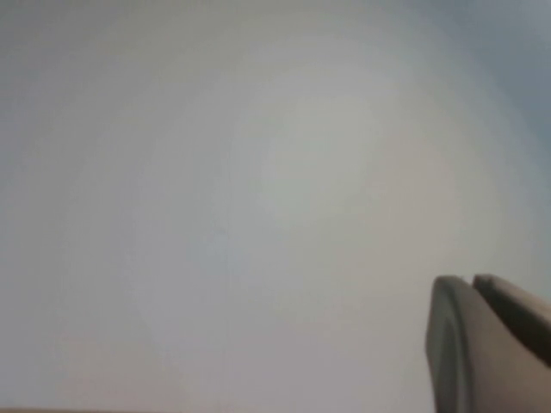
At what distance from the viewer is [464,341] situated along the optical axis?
91 millimetres

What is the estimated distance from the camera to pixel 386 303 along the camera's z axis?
0.484 meters

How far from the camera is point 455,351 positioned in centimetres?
9.7

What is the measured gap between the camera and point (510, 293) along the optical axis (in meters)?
0.102

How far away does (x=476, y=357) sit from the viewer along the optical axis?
0.081m

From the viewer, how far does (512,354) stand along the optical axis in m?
0.079

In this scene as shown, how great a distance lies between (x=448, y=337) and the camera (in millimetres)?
104

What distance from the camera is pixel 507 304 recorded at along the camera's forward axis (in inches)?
3.87
